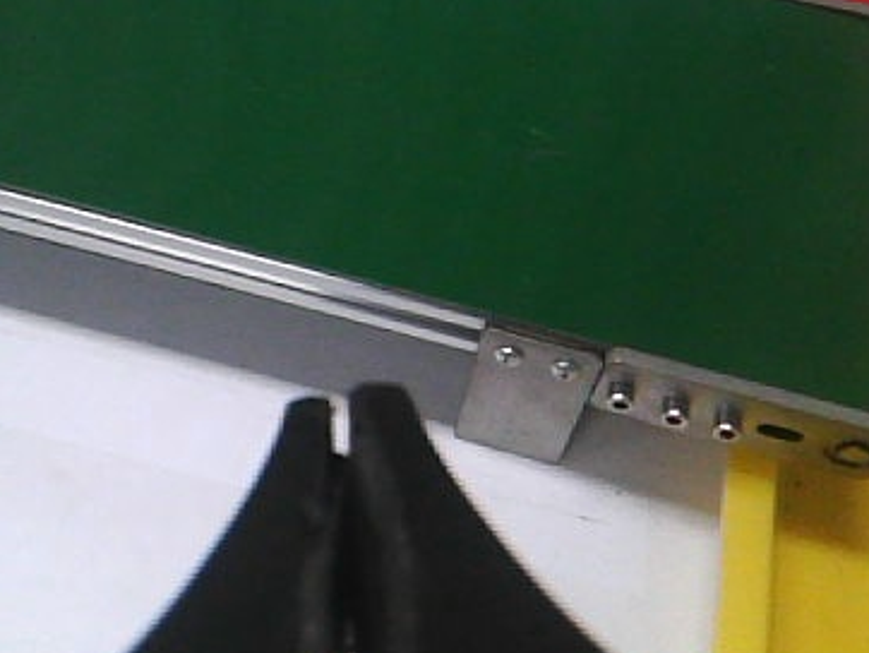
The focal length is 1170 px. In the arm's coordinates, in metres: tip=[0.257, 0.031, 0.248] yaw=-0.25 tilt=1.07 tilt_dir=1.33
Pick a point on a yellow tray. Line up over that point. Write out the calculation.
Yellow tray: at (862, 651)
Spot straight below the gripper: below the picture
Gap right in the picture: about 0.139 m
Gap up in the picture: about 0.059 m
Picture right, in the arm's axes = (cos(yaw), sin(yaw)) = (cos(-0.25), sin(-0.25)) = (0.969, -0.247)
Picture up, in the arm's axes = (-sin(yaw), cos(yaw)) = (0.247, 0.969)
Move = gap right * picture right + gap up * picture up = 0.139 * (0.969, -0.247) + 0.059 * (0.247, 0.969) = (0.149, 0.023) m
New position = tip + move = (0.257, 0.031) + (0.149, 0.023) = (0.406, 0.054) m
Distance to move = sqrt(0.149^2 + 0.023^2) = 0.151 m
Already lined up (within 0.02 m)? 0.151 >= 0.02, so no
